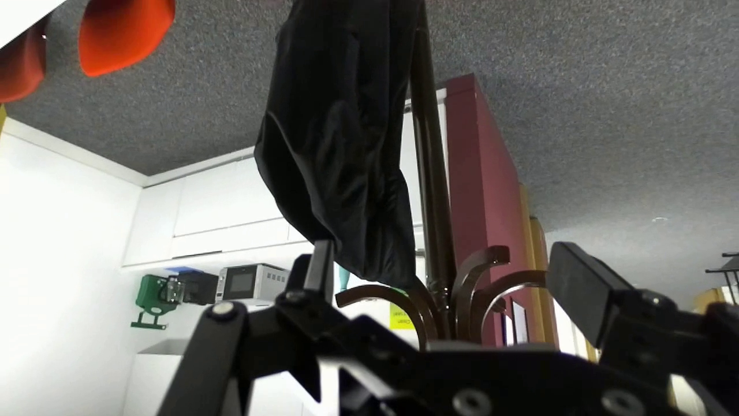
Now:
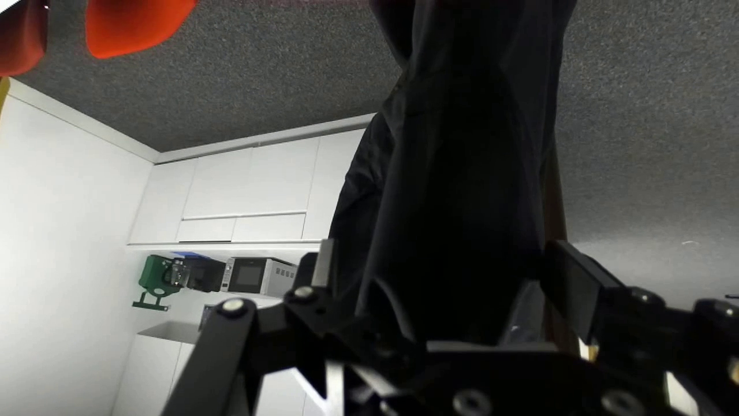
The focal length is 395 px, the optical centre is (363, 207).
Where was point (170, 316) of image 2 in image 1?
[168, 335]
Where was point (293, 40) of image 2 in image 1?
[263, 56]
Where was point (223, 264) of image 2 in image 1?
[216, 277]
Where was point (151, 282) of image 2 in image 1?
[148, 302]
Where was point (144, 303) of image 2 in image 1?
[142, 323]
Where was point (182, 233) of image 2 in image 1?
[174, 249]
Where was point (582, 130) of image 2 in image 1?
[537, 117]
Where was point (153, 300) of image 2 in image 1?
[151, 320]
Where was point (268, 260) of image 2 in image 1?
[259, 266]
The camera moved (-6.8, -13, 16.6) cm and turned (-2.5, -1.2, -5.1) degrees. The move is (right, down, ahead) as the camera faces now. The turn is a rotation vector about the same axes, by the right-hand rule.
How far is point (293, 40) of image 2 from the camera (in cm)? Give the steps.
Match in image 1: (263, 56)
Lens distortion: small
Without the rotation = (263, 56) rotated by (2.5, 1.2, 5.1) degrees = (285, 29)
Parallax in y = 29 - 40 = -11 px
Pixels from centre = 29 - 207 = -178 px
Depth = (focal length * move down - pixels from centre * move ahead) / parallax = (395 * (-13) - (-178) * 16.6) / (-11) = (-5135 - (-2954.8)) / (-11) = -2180.2 / (-11) = 198.2 cm
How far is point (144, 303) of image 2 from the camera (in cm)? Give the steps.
Match in image 1: (142, 323)
Lens distortion: small
Without the rotation = (142, 323) rotated by (2.5, 1.2, 5.1) degrees = (147, 284)
Parallax in y = 284 - 303 = -19 px
Pixels from centre = 284 - 207 = 77 px
Depth = (focal length * move down - pixels from centre * move ahead) / parallax = (395 * (-13) - 77 * 16.6) / (-19) = (-5135 - 1278.2) / (-19) = -6413.2 / (-19) = 337.5 cm
